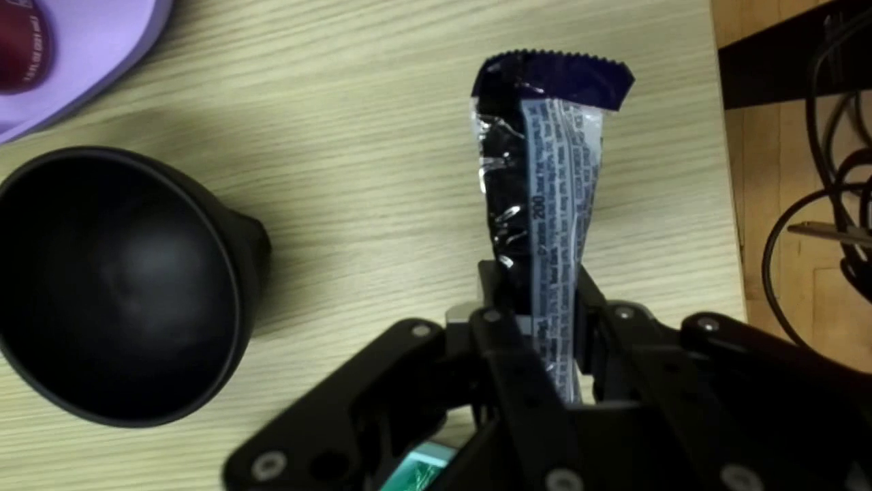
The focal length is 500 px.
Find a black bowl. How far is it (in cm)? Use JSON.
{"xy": [134, 268], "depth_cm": 25.9}
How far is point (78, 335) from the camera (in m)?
0.245
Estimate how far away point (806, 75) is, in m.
0.445
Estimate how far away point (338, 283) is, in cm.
25.6
